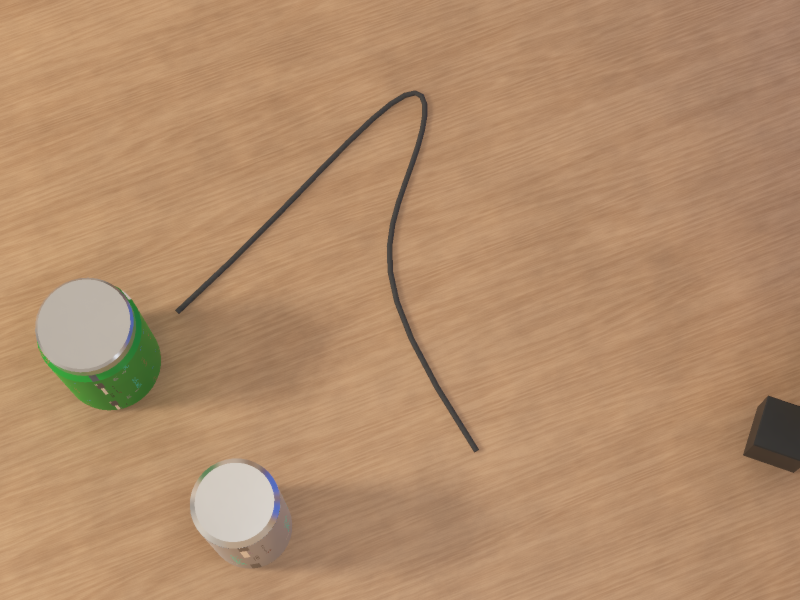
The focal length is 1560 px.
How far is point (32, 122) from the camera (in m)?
1.352
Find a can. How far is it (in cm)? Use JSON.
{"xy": [241, 513], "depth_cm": 112.8}
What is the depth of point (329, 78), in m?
1.361
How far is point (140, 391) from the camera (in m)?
1.255
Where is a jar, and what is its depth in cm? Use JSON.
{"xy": [98, 343], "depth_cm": 116.8}
